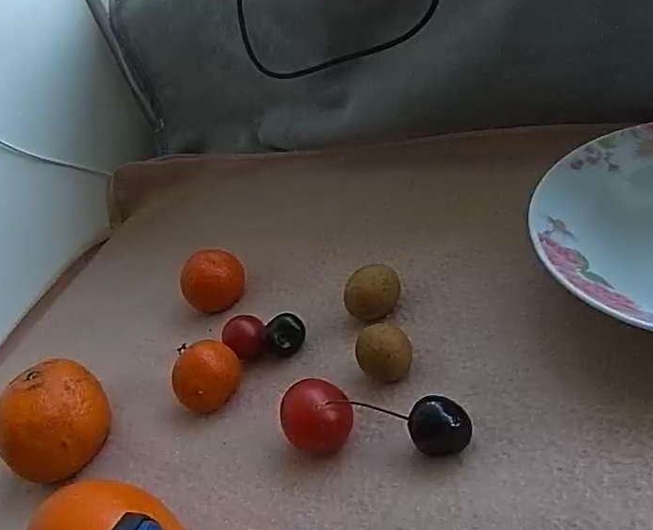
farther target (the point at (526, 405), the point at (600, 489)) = point at (526, 405)
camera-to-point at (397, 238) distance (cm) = 34.7
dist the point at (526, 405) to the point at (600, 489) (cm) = 5.1
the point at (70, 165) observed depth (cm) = 50.7
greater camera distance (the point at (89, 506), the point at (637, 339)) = point at (637, 339)
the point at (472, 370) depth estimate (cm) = 24.4
